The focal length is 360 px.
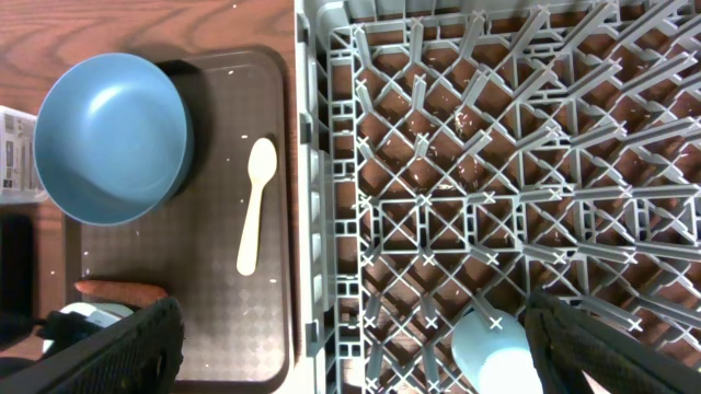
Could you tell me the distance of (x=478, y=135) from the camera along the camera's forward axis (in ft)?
1.034

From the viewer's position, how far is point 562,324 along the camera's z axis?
3.17 inches

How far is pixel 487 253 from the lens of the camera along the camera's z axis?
1.023ft

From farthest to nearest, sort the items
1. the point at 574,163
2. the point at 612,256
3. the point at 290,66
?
the point at 290,66 > the point at 574,163 > the point at 612,256

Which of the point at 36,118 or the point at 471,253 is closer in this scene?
the point at 471,253

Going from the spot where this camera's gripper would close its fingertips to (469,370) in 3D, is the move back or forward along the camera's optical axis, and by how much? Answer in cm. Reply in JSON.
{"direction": "forward", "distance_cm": 21.0}

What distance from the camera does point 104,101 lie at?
17.75 inches

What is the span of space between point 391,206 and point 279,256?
142 mm

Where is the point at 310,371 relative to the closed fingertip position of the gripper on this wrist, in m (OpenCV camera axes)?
(-0.032, 0.119, 0.213)

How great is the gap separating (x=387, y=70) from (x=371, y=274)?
23.1cm

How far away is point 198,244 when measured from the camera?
1.420ft

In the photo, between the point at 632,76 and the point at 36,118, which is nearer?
the point at 632,76

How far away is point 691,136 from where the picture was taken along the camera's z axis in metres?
0.346

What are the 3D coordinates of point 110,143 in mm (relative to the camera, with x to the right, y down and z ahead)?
(-305, -66, 454)

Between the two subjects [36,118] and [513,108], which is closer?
[513,108]

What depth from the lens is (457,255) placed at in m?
0.380

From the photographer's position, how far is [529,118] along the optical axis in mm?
374

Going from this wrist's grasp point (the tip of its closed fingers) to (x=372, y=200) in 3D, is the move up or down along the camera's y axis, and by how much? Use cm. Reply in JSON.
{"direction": "up", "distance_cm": 2.9}

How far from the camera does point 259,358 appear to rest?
414 mm

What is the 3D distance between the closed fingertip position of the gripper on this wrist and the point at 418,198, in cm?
29.4

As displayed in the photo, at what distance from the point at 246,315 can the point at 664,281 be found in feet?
1.439

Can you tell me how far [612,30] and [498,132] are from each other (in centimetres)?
15.2

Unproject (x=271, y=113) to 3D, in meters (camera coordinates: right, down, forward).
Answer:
(-0.091, -0.098, 0.427)

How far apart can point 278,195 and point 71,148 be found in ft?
0.910

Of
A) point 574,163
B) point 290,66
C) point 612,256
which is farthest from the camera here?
point 290,66

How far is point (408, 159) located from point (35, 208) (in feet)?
1.627

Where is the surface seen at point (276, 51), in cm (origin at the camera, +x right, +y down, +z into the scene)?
(-8.6, -17.4, 43.1)
